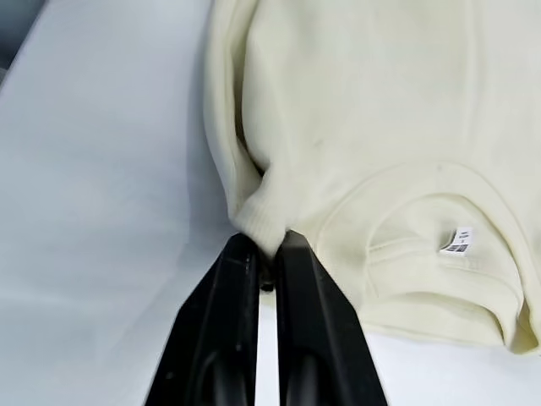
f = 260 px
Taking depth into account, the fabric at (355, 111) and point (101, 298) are 11 cm apart.
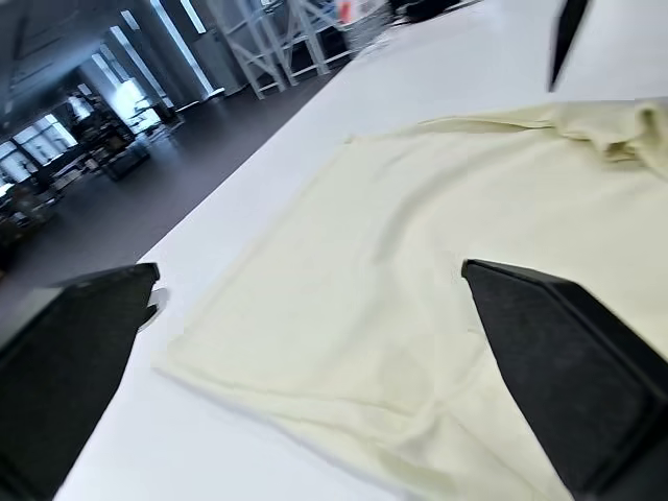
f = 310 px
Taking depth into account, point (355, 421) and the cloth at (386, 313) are 7 cm apart.
